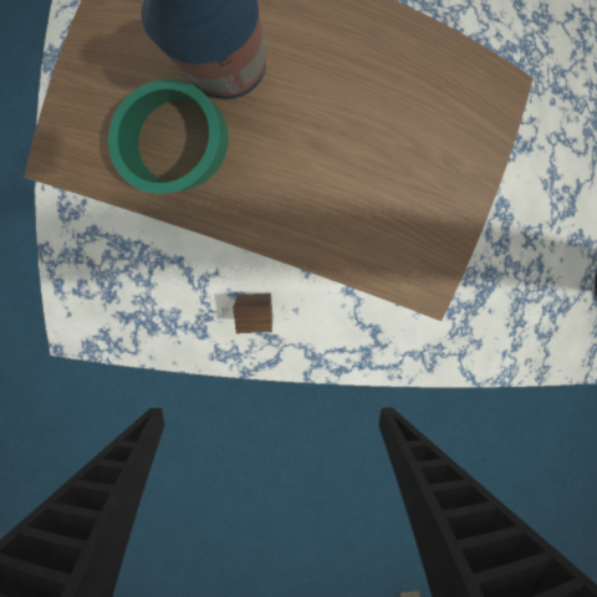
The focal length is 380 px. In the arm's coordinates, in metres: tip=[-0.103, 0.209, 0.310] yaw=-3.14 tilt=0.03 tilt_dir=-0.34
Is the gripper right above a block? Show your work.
Block: at (253, 314)
Going straight down, the gripper lands at: (278, 264)
Gap right in the picture ≈ -0.021 m
Gap up in the picture ≈ -0.035 m
Picture right, in the arm's axes = (cos(yaw), sin(yaw)) = (cos(-3.14), sin(-3.14)) = (-1.000, -0.002)
Picture up, in the arm's axes = (-sin(yaw), cos(yaw)) = (0.002, -1.000)
Move = gap right · picture right + gap up · picture up = -0.021 · (-1.000, -0.002) + (-0.035) · (0.002, -1.000) = (0.021, 0.035) m
New position = tip + move = (-0.103, 0.209) + (0.021, 0.035) = (-0.082, 0.244) m
Length of the move = √(0.021² + 0.035²) = 0.041 m
Lined up (within 0.02 m)? 0.041 ≥ 0.02, so no
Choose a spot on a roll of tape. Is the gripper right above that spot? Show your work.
Roll of tape: at (134, 121)
Going straight down, the gripper lands at: (278, 264)
Gap right in the picture ≈ -0.124 m
Gap up in the picture ≈ 0.133 m
Picture right, in the arm's axes = (cos(yaw), sin(yaw)) = (cos(-3.14), sin(-3.14)) = (-1.000, -0.002)
Picture up, in the arm's axes = (-sin(yaw), cos(yaw)) = (0.002, -1.000)
Move = gap right · picture right + gap up · picture up = -0.124 · (-1.000, -0.002) + 0.133 · (0.002, -1.000) = (0.124, -0.133) m
New position = tip + move = (-0.103, 0.209) + (0.124, -0.133) = (0.021, 0.076) m
Length of the move = √(0.124² + (-0.133)²) = 0.182 m
Lined up (within 0.02 m)? 0.182 ≥ 0.02, so no
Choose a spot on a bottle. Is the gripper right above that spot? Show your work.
Bottle: at (210, 41)
Going straight down, the gripper lands at: (278, 264)
Gap right in the picture ≈ -0.036 m
Gap up in the picture ≈ 0.156 m
Picture right, in the arm's axes = (cos(yaw), sin(yaw)) = (cos(-3.14), sin(-3.14)) = (-1.000, -0.002)
Picture up, in the arm's axes = (-sin(yaw), cos(yaw)) = (0.002, -1.000)
Move = gap right · picture right + gap up · picture up = -0.036 · (-1.000, -0.002) + 0.156 · (0.002, -1.000) = (0.036, -0.156) m
New position = tip + move = (-0.103, 0.209) + (0.036, -0.156) = (-0.067, 0.053) m
Length of the move = √(0.036² + (-0.156)²) = 0.160 m
Lined up (within 0.02 m)? 0.160 ≥ 0.02, so no
